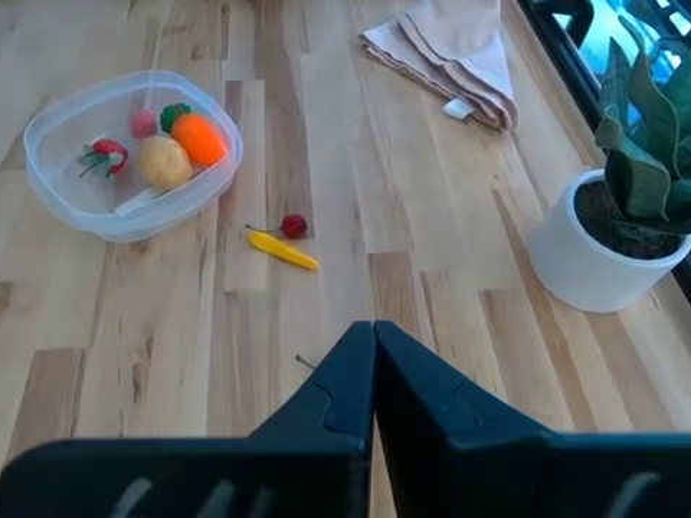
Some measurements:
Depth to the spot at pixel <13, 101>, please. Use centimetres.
Roughly 47.9 centimetres from the viewpoint.

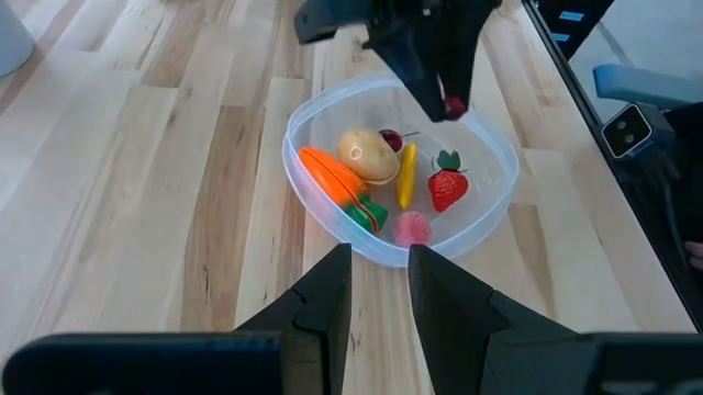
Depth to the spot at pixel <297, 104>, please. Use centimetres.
Roughly 36.5 centimetres from the viewpoint.

